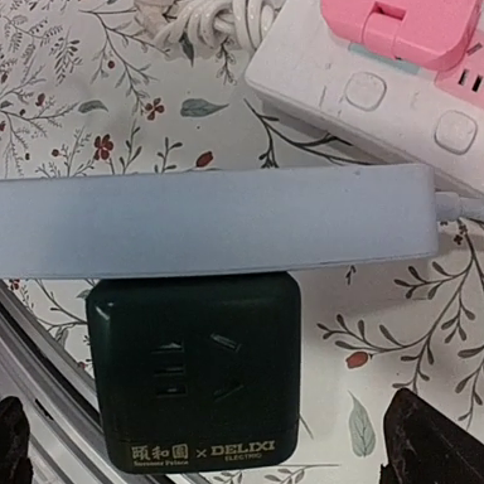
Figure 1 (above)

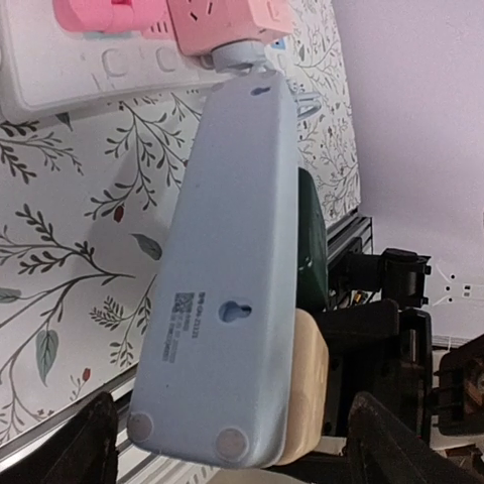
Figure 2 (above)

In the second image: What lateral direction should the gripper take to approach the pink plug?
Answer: left
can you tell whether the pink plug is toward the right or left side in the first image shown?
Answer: right
